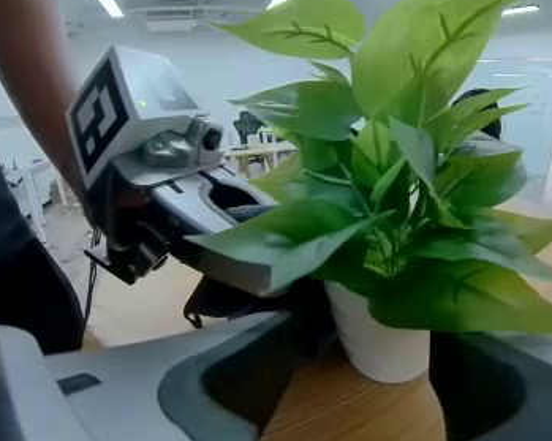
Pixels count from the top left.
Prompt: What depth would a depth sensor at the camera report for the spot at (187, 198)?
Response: About 16.6 centimeters.

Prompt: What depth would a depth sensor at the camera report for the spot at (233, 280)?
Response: About 15.2 centimeters.

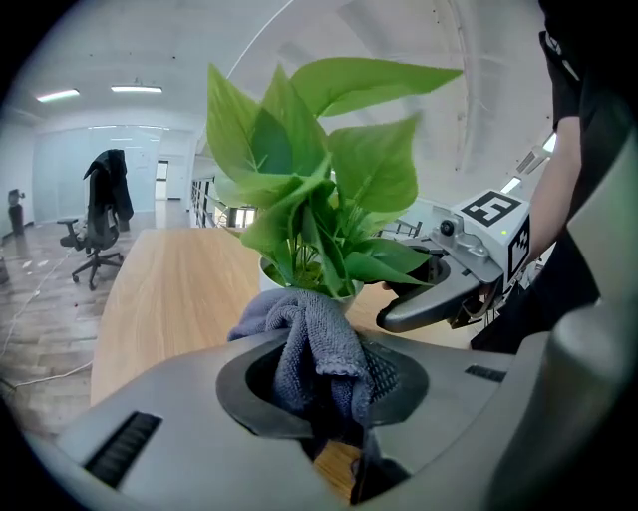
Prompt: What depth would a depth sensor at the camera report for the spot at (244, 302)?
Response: About 21.7 centimeters.

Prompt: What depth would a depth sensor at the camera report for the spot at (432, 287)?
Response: About 11.5 centimeters.

